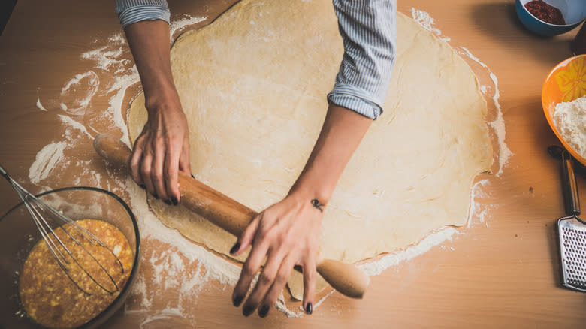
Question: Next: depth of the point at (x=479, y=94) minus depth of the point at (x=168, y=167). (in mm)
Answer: 165 millimetres

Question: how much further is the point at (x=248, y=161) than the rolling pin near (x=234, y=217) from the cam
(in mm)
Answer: 123 millimetres

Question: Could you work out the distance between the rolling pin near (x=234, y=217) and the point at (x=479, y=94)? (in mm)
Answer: 527 millimetres

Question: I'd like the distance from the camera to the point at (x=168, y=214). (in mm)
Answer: 604 millimetres

